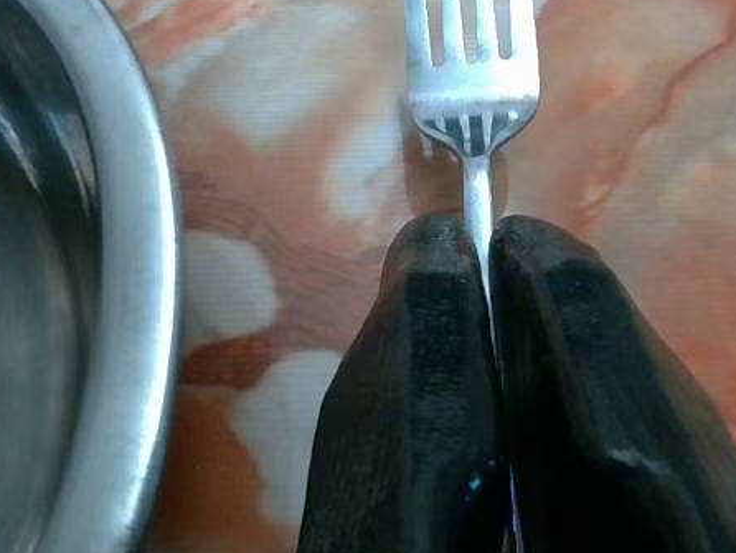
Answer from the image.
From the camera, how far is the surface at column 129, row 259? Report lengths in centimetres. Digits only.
7.6
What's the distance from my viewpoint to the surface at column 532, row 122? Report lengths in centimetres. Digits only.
12.9
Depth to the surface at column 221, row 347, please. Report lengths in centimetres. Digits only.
11.5
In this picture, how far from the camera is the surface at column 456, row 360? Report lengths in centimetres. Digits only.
6.4
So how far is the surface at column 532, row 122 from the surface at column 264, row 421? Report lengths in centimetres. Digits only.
7.6
